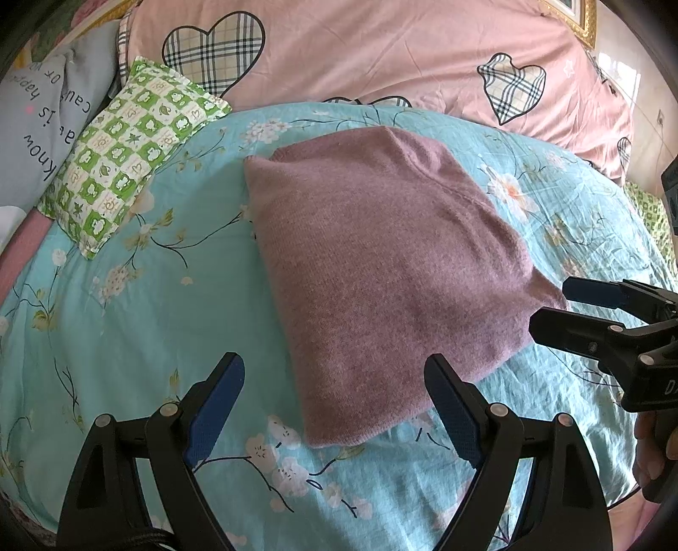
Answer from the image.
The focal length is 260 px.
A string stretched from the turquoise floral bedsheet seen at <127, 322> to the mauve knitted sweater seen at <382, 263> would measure 25.4 cm.
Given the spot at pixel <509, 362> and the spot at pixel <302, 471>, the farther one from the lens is the spot at pixel <509, 362>.
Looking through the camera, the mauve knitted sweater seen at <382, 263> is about 18.1 cm away.
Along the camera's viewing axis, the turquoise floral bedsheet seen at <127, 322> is 20.4 cm out.
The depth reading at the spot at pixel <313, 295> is 17.3 cm.
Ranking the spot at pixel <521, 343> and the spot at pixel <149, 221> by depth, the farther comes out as the spot at pixel <149, 221>.
